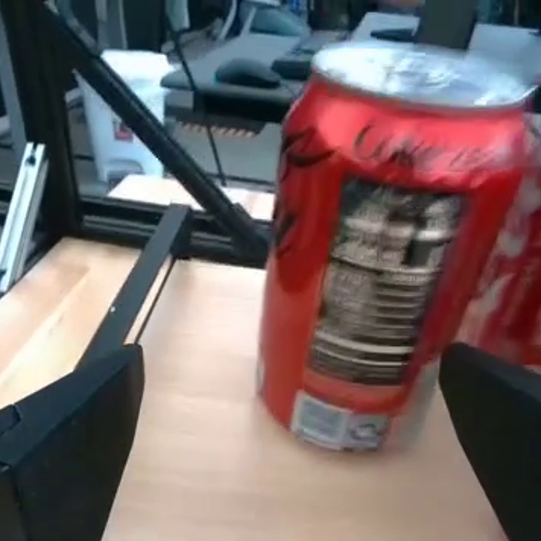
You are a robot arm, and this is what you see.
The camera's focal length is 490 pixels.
**Distance and direction, both horizontal and vertical, from the gripper's aim to the can at 404,157? Tell me briefly.**
Approximately 2.4 cm to the right and 4.2 cm up.

**How far ahead along the tool axis is the can at 404,157 from the TCP? Tell me briefly.**
Looks like 1.9 cm.

